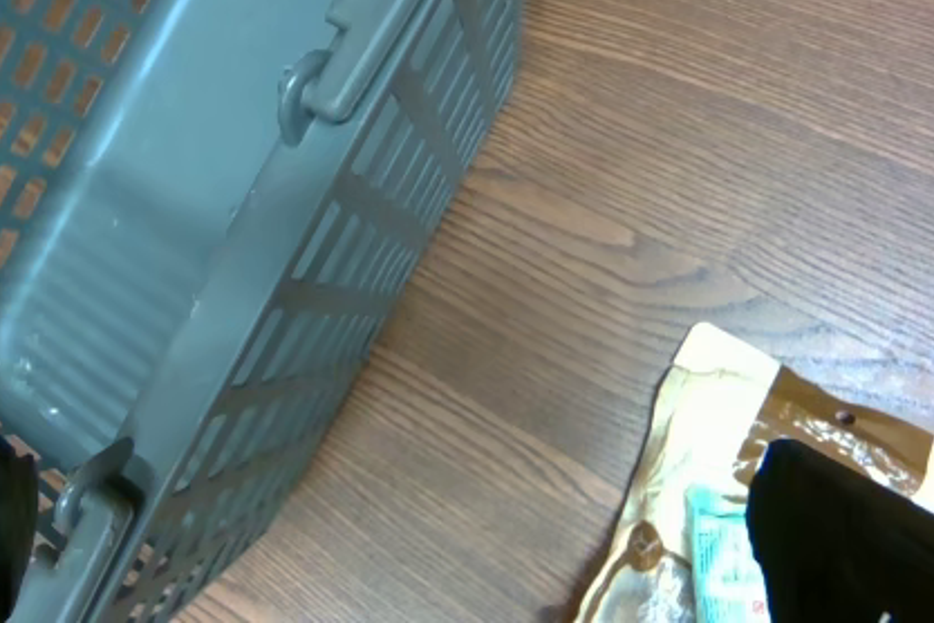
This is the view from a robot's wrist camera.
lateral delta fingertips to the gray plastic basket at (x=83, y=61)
Roughly 174 millimeters left for the gray plastic basket at (x=83, y=61).
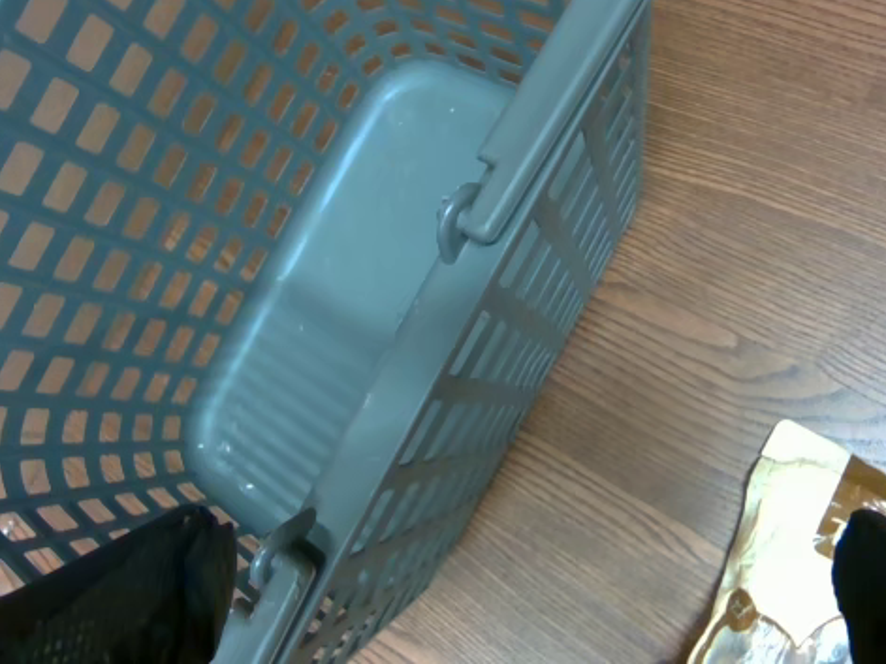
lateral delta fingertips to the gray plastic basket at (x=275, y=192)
Roughly 175 millimeters left for the gray plastic basket at (x=275, y=192).
